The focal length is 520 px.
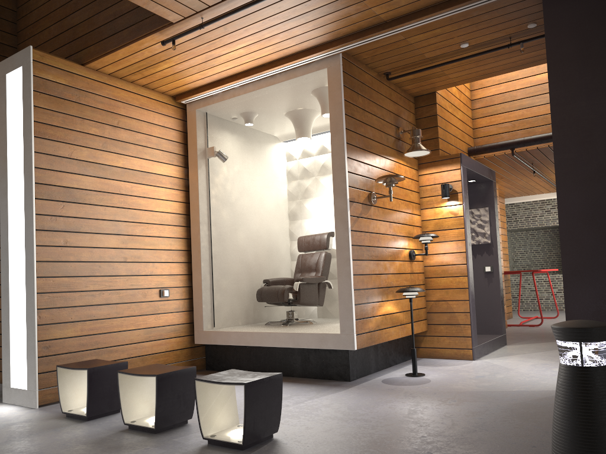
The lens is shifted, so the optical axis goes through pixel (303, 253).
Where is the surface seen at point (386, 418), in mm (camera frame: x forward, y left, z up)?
(3544, -562, -1117)

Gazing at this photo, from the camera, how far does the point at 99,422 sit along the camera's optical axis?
12.4 feet

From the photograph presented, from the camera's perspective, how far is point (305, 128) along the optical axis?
6.08 meters

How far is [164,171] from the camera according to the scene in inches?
222

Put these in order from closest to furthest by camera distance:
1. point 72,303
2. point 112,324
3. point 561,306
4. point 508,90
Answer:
point 72,303, point 112,324, point 508,90, point 561,306

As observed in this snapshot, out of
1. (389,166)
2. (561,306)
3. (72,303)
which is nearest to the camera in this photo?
(72,303)

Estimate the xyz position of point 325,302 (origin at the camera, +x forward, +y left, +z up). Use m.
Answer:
(6.80, -0.29, -0.64)

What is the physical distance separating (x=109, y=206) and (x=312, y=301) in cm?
238

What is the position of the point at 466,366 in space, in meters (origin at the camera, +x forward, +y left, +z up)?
(5.42, -1.69, -1.17)

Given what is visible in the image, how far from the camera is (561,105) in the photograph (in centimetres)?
386

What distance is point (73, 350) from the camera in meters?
4.63

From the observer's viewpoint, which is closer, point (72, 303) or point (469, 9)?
point (469, 9)

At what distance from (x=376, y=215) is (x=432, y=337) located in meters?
1.76

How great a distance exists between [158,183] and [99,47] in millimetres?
1420

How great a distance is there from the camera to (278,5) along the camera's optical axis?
400 cm

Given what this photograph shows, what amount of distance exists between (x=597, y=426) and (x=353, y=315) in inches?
95.9

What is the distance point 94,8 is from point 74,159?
140 cm

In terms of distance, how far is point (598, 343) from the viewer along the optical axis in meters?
2.46

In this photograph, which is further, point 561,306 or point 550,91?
point 561,306

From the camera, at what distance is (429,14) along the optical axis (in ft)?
13.6

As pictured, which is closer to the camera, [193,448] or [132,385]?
[193,448]

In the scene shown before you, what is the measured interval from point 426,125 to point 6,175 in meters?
4.40

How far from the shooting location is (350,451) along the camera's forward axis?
9.45 ft
